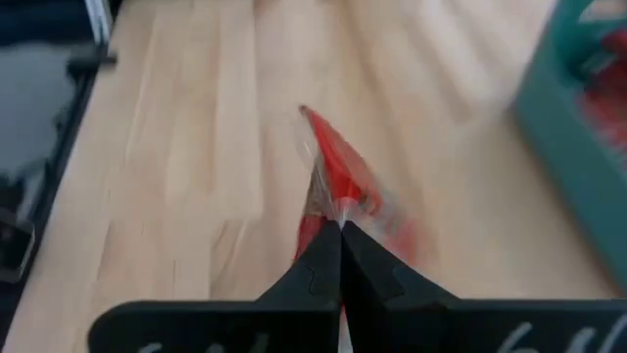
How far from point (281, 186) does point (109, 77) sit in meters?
0.266

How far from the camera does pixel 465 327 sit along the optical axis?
35 millimetres

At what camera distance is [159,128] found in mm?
333

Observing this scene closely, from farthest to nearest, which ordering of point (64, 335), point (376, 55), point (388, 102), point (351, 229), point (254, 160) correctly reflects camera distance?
point (376, 55) > point (388, 102) > point (254, 160) > point (64, 335) > point (351, 229)

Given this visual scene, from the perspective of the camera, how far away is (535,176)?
0.952 ft

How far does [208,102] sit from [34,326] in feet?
0.805

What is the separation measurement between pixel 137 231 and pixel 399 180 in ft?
0.775

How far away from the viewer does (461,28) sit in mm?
416

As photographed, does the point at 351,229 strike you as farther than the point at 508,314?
Yes

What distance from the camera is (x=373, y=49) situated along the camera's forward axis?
0.396 m

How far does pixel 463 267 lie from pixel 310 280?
226 mm

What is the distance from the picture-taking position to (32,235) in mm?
257

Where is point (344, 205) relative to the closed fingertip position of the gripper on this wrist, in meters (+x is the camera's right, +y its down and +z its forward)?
(0.002, -0.009, 0.002)

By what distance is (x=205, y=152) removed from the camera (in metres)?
0.315

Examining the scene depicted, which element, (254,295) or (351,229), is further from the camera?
(254,295)

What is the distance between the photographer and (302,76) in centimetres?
37.1

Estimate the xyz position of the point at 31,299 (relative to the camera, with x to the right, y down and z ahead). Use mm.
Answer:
(-215, 94, 243)

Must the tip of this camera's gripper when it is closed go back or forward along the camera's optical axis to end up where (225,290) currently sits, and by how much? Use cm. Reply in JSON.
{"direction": "forward", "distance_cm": 13.4}

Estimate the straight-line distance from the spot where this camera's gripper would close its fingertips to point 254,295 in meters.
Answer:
0.159

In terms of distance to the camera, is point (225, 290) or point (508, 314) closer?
point (508, 314)

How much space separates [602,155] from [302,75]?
284 millimetres

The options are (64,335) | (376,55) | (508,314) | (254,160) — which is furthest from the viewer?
(376,55)

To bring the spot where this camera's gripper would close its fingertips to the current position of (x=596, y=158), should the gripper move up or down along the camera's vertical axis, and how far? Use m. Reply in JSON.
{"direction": "up", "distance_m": 0.033}

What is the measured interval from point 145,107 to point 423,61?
0.330 m

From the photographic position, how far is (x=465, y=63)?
0.379 m

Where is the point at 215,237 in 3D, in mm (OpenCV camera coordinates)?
(-80, 50, 267)

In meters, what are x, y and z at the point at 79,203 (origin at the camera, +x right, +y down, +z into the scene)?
(-0.212, 0.023, 0.288)
